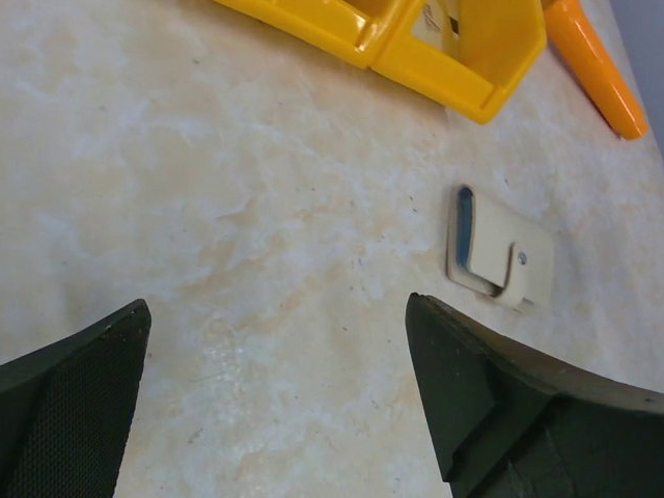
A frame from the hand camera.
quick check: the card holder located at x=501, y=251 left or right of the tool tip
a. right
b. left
a. right

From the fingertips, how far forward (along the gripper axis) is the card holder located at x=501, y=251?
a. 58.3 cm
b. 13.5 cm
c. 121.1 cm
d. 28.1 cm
b. 13.5 cm

